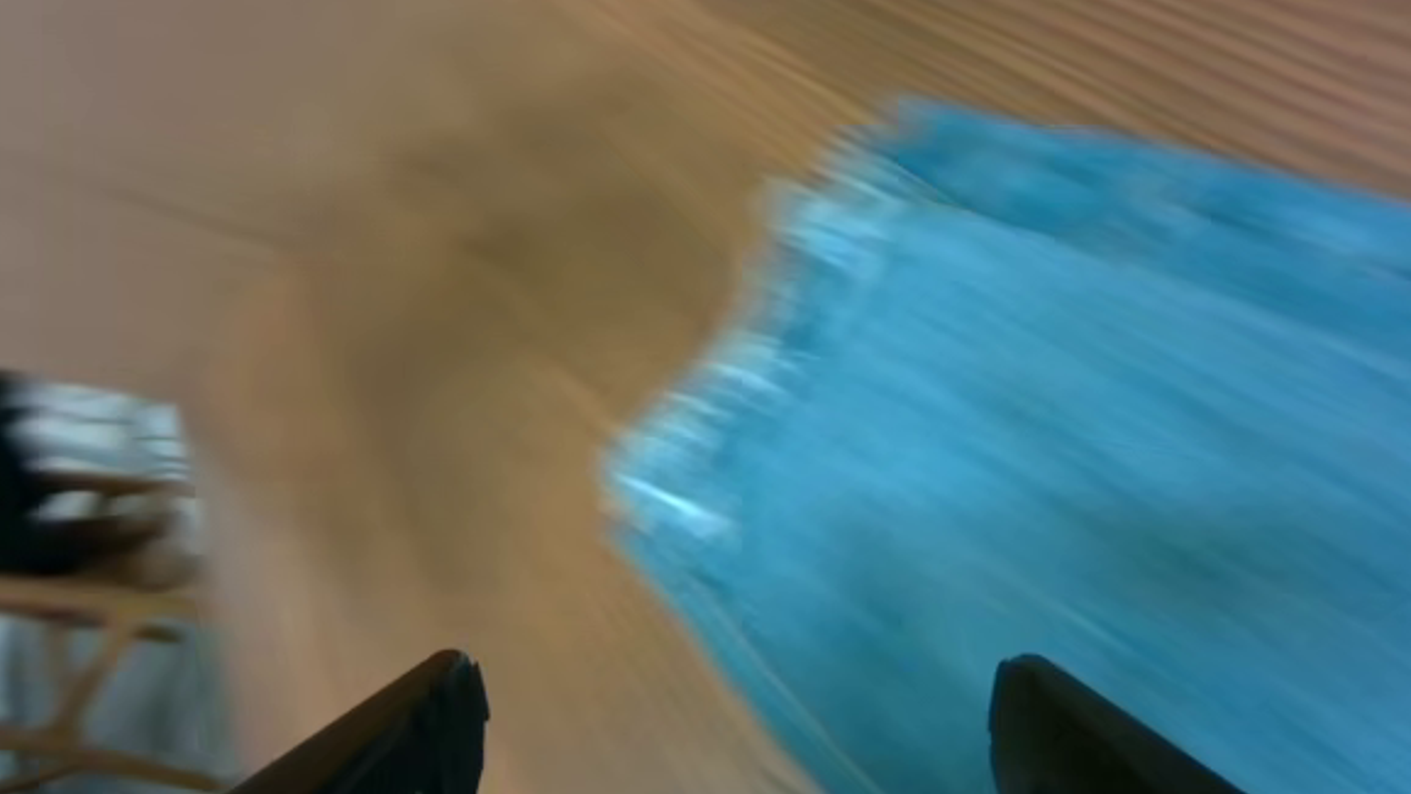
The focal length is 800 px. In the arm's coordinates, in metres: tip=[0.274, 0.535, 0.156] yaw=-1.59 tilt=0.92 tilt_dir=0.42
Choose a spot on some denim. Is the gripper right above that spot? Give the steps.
Denim: at (1092, 421)
Going straight down, the gripper lands at: (1006, 708)
Gap right in the image ≈ 0.033 m
Gap up in the image ≈ 0.080 m
Image right, in the arm's axes = (cos(yaw), sin(yaw)) = (cos(-1.59), sin(-1.59)) = (-0.019, -1.000)
Image up, in the arm's axes = (-sin(yaw), cos(yaw)) = (1.000, -0.019)
Move = gap right · image right + gap up · image up = 0.033 · (-0.019, -1.000) + 0.080 · (1.000, -0.019) = (0.079, -0.035) m
New position = tip + move = (0.274, 0.535) + (0.079, -0.035) = (0.353, 0.500) m
Distance to move = √(0.079² + (-0.035)²) = 0.086 m
Lined up (within 0.02 m)? 0.086 ≥ 0.02, so no
